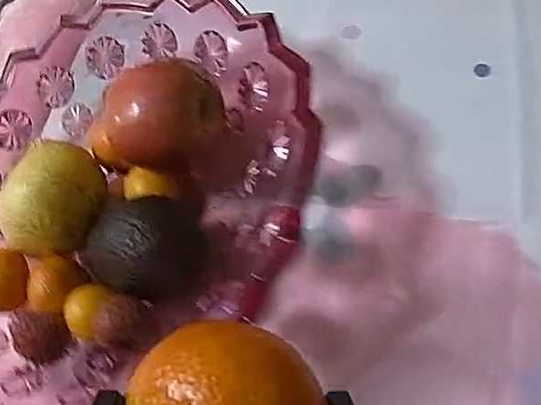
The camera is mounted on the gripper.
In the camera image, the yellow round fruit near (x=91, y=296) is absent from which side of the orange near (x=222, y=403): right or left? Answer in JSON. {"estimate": "right"}
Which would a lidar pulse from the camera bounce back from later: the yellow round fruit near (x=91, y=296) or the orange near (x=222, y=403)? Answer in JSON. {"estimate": "the yellow round fruit"}
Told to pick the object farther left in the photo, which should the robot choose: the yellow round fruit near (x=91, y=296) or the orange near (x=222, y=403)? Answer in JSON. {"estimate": "the yellow round fruit"}
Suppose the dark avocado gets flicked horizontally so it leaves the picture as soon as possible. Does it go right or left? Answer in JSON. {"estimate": "left"}
